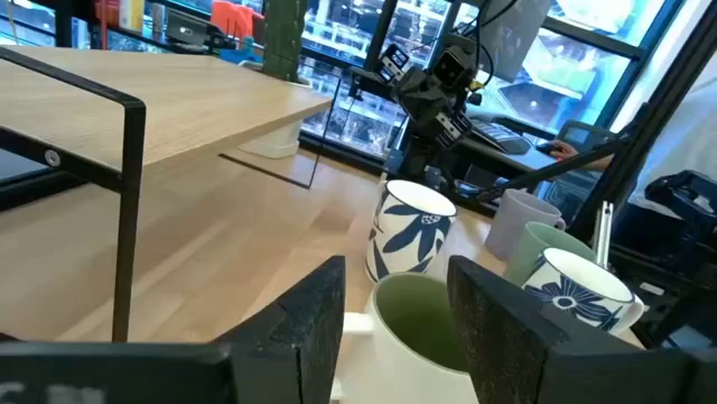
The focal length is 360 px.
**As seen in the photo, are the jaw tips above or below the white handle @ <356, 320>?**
Above

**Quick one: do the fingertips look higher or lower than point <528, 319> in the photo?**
Higher

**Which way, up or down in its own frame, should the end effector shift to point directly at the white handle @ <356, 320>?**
Down

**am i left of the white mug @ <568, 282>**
Yes

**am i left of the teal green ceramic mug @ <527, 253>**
Yes

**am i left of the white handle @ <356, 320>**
No

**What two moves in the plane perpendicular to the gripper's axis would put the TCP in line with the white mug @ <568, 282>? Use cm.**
Right: 17.4 cm; down: 11.9 cm

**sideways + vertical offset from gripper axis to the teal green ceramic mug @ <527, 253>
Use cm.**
Right: 19.1 cm; down: 15.0 cm

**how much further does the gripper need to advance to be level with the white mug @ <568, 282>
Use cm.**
18.4 cm

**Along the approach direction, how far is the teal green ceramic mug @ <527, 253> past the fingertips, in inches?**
11.8 in

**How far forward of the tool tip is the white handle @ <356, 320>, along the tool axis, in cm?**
9.0 cm

